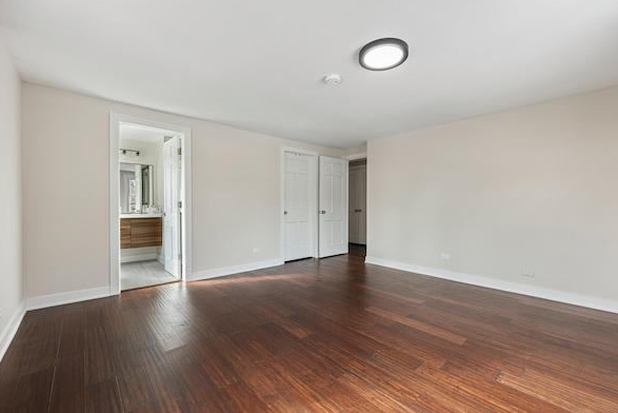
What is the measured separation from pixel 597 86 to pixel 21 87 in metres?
6.12

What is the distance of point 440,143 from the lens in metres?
4.14

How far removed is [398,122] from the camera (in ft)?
13.2

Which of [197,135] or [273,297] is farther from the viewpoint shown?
[197,135]

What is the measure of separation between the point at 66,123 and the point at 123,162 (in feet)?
7.92

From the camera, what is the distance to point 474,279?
373 cm

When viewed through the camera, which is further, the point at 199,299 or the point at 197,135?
the point at 197,135

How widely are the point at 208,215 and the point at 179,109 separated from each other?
5.11 ft

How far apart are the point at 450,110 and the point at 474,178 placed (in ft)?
3.54

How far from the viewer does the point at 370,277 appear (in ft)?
13.4

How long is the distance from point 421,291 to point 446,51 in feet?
9.12

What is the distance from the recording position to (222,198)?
4.26 meters

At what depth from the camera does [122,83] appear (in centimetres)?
281

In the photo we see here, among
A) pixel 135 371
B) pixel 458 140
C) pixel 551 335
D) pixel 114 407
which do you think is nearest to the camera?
pixel 114 407

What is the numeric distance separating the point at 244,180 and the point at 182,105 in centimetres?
148

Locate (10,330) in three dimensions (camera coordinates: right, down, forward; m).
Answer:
(-2.53, 1.05, 2.25)

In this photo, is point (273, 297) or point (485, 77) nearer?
point (485, 77)

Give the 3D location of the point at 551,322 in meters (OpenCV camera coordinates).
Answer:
(2.41, 1.16, 2.49)

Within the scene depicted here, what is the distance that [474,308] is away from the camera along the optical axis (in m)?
2.87

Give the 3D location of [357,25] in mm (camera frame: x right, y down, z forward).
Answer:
(344, -1265, 1848)

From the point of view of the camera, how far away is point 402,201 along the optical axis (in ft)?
15.2

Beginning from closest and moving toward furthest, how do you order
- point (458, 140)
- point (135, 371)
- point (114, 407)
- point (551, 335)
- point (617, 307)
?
point (114, 407)
point (135, 371)
point (551, 335)
point (617, 307)
point (458, 140)

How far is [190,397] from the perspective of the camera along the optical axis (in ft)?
5.08
